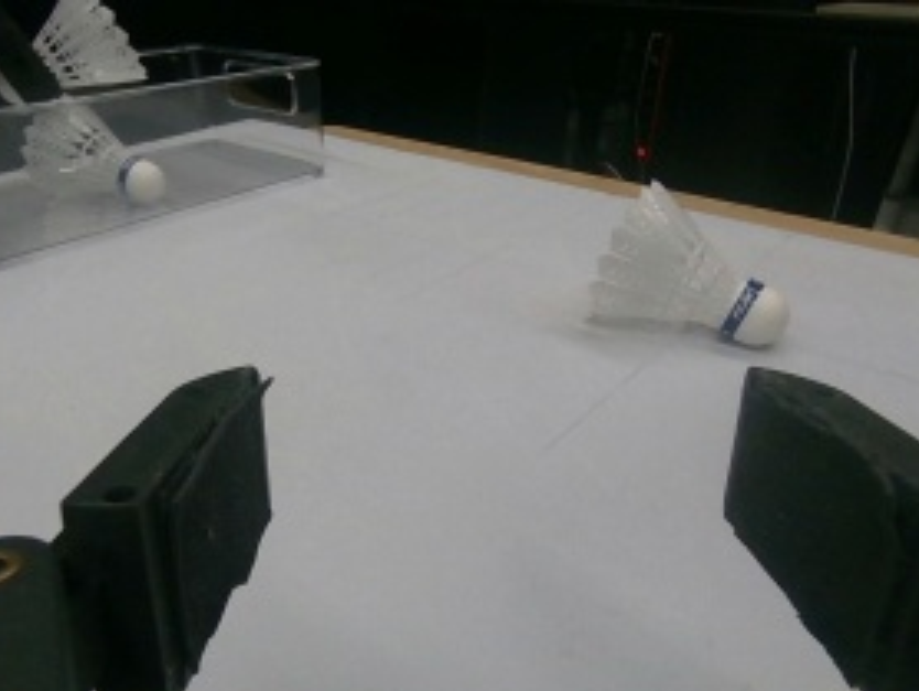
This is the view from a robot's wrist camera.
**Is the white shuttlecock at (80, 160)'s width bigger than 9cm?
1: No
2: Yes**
1

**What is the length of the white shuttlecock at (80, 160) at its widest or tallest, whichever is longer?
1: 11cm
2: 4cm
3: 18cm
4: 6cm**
4

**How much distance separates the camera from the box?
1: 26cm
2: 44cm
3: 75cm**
2

